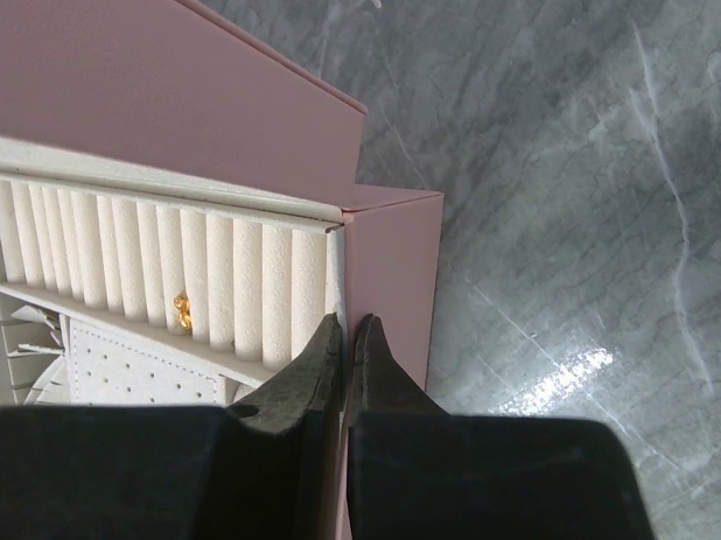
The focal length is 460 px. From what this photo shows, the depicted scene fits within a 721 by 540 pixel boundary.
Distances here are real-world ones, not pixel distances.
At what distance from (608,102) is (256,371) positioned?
0.537 feet

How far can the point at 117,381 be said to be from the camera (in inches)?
9.27

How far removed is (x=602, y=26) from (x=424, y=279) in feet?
0.361

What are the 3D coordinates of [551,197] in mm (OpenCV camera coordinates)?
(73, -28, 175)

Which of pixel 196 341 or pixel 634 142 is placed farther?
pixel 196 341

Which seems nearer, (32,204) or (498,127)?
(498,127)

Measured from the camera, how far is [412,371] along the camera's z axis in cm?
19.7

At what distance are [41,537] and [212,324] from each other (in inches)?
6.59

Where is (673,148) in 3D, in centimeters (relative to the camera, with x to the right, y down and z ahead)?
(10.6, -4.1, 15.2)

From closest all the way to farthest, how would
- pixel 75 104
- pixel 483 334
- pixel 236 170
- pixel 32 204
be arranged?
pixel 75 104
pixel 236 170
pixel 483 334
pixel 32 204

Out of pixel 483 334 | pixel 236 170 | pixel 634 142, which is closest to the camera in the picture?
pixel 236 170

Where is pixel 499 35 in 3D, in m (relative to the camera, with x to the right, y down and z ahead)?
(0.053, -0.089, 0.172)

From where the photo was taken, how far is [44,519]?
0.030 metres

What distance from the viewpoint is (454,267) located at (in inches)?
7.87

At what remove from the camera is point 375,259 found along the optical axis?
0.460 ft

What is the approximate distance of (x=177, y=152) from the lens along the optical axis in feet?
0.325

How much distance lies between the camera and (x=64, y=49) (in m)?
0.081

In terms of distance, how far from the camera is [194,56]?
0.098 meters

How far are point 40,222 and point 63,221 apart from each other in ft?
0.070

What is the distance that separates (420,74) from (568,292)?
107mm

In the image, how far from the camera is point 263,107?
0.371 feet

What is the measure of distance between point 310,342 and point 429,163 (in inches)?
4.32

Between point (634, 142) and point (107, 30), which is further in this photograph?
point (634, 142)
